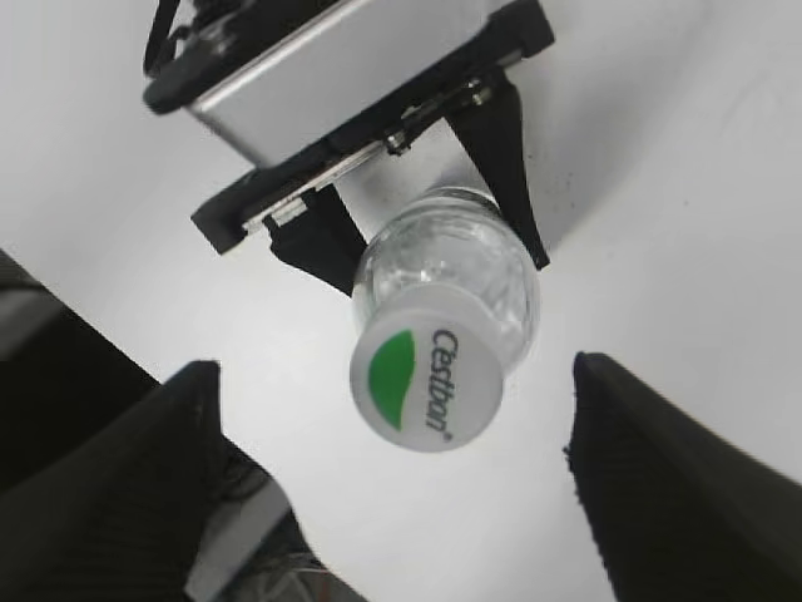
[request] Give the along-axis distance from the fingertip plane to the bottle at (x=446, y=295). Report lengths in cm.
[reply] 1.4 centimeters
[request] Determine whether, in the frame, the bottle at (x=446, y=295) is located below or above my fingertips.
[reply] above
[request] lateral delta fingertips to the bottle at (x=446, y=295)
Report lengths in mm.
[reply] right 10 millimeters
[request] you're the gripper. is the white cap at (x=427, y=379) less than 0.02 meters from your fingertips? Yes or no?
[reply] yes
